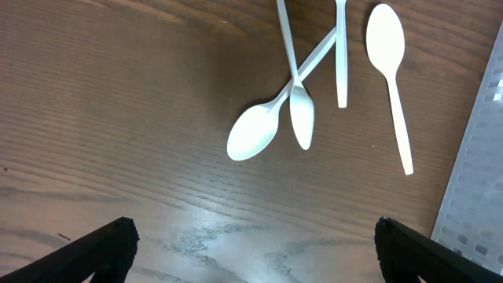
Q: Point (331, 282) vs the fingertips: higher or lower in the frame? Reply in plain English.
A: Point (331, 282) is lower in the frame.
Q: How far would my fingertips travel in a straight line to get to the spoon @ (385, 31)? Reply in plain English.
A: Measured from the fingertips, the spoon @ (385, 31) is 24 centimeters away.
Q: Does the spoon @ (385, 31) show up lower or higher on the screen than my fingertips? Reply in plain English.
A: In the image, the spoon @ (385, 31) appears higher than the fingertips.
